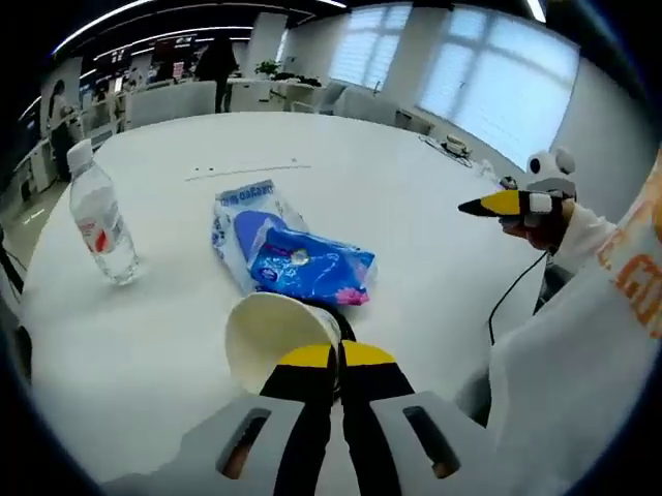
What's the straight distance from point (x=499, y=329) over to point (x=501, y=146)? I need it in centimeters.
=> That's roughly 221.0 centimeters.
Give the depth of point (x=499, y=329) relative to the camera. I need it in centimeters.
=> It's 27.4 centimeters away.
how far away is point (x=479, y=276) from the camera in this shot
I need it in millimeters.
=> It's 359 millimeters away.
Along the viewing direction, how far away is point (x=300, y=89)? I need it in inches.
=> 105.6 inches from the camera.
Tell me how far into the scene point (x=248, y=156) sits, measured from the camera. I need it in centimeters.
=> Somewhere near 46.0 centimeters.
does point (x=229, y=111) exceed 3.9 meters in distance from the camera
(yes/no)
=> No
